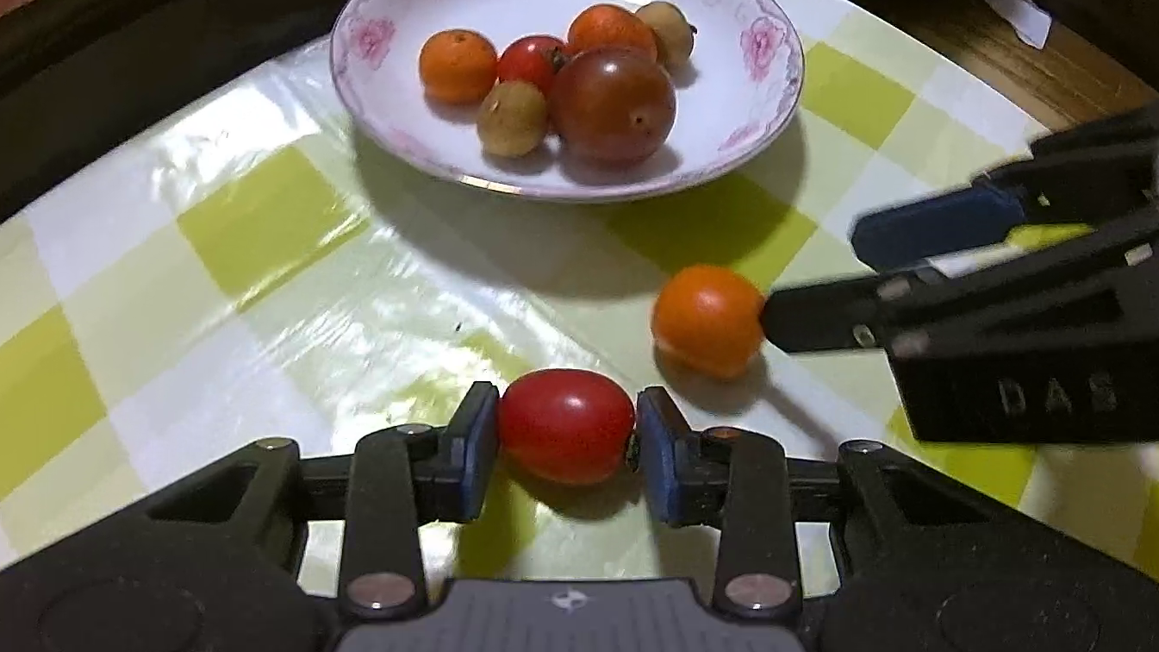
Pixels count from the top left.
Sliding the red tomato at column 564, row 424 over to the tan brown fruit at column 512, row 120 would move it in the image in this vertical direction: up.
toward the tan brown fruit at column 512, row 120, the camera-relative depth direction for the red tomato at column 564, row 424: farther
